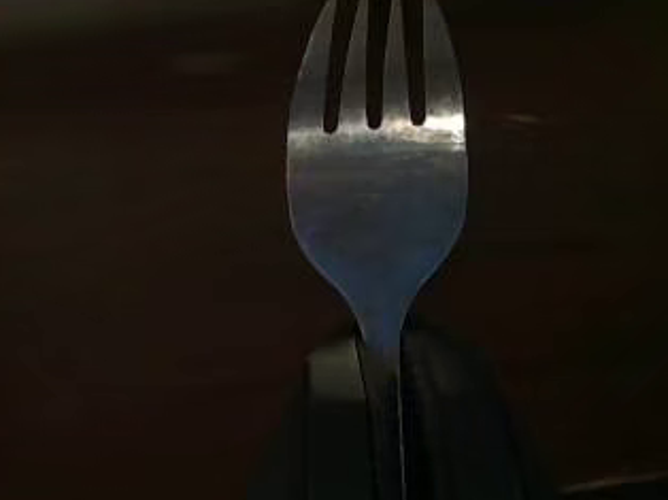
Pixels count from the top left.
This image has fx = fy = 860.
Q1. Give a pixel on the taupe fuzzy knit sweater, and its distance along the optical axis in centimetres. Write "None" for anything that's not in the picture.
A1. None

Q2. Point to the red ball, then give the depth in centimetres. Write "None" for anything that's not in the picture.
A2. None

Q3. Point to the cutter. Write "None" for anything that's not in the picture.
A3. None

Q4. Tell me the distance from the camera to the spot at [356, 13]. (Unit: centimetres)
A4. The spot at [356, 13] has a depth from the camera of 15.0 cm.

